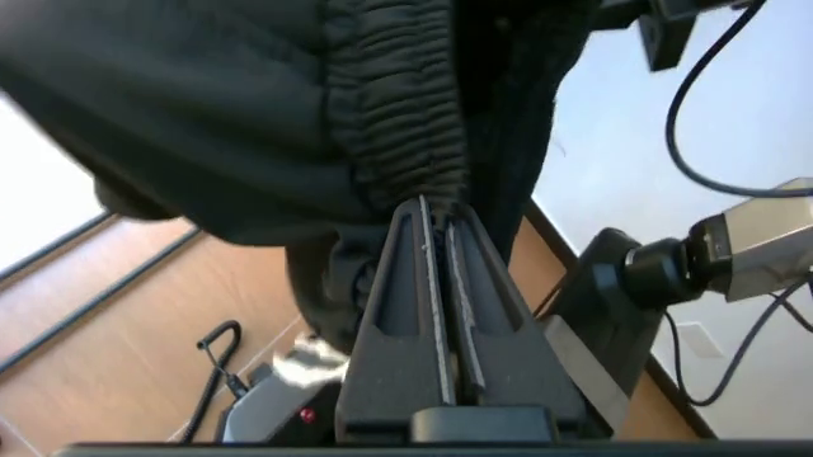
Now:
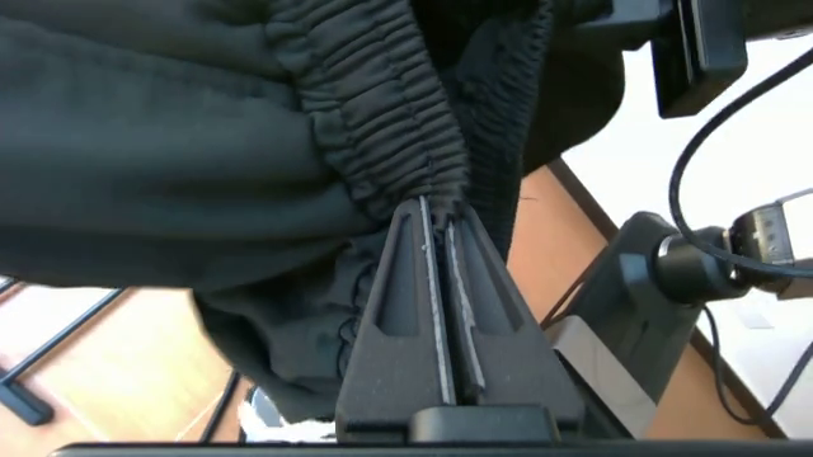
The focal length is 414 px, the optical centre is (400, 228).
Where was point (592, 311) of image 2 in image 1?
[570, 314]
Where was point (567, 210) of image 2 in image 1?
[531, 242]
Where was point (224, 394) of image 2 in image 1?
[191, 422]
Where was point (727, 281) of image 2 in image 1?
[683, 282]
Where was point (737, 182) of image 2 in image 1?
[682, 216]
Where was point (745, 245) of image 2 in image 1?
[697, 250]
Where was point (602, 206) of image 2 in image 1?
[563, 237]
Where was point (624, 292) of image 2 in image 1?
[597, 297]
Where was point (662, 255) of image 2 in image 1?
[628, 264]
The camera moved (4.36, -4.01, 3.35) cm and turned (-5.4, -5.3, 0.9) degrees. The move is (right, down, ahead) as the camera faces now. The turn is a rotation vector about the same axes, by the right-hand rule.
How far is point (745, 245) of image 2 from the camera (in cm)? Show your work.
Match in image 1: (697, 250)
Lens distortion: small
With the camera's turn undone = (697, 250) rotated by (5.4, 5.3, -0.9) degrees = (759, 206)
Parallax in y = 206 − 245 = -39 px
Pixels from centre = 206 − 228 = -22 px
Depth = (focal length × move down − pixels from centre × move ahead) ÷ parallax = (414 × (-4.01) − (-22) × 3.35) ÷ (-39) = (-1660.14 − (-73.7)) ÷ (-39) = -1586.44 ÷ (-39) = 40.7 cm
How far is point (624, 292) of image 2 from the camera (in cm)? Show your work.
Match in image 1: (597, 297)
Lens distortion: small
With the camera's turn undone = (597, 297) rotated by (5.4, 5.3, -0.9) degrees = (645, 256)
Parallax in y = 256 − 292 = -36 px
Pixels from centre = 256 − 228 = 28 px
Depth = (focal length × move down − pixels from centre × move ahead) ÷ parallax = (414 × (-4.01) − 28 × 3.35) ÷ (-36) = (-1660.14 − 93.8) ÷ (-36) = -1753.94 ÷ (-36) = 48.7 cm
